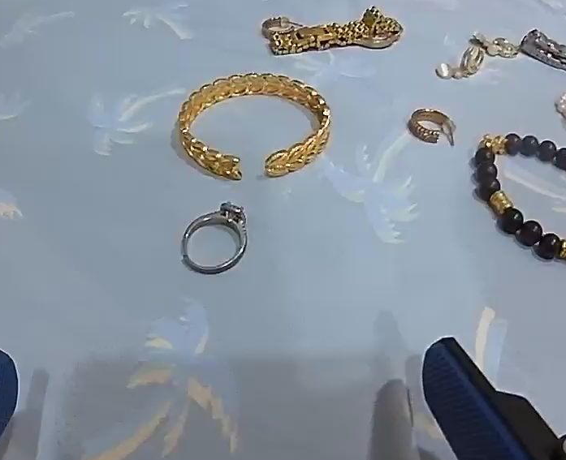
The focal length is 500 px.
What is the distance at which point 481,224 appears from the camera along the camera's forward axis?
0.16 metres

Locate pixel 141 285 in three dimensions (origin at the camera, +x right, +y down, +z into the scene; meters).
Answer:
(-0.043, 0.018, 0.149)

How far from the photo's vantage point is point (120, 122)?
19.9cm

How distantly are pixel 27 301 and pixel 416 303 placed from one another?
0.398 ft

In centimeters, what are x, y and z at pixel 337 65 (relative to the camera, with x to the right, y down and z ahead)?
(2.7, -7.6, 22.4)

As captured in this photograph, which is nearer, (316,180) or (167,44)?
(316,180)

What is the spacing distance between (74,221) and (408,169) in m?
0.12

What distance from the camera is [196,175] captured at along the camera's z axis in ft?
0.59

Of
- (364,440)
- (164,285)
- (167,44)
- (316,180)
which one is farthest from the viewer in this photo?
(167,44)

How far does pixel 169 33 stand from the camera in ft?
0.81

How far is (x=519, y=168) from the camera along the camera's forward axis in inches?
7.11

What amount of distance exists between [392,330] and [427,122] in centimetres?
9.7

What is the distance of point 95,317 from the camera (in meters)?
0.14

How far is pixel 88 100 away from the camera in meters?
0.21

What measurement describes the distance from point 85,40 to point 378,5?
0.17m

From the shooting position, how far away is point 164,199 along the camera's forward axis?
0.17 m

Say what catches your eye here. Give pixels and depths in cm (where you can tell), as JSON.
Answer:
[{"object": "stone", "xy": [213, 237], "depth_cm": 16.1}, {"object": "gold open cuff bracelet", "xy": [255, 125]}]

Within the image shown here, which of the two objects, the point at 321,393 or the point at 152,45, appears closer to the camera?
the point at 321,393
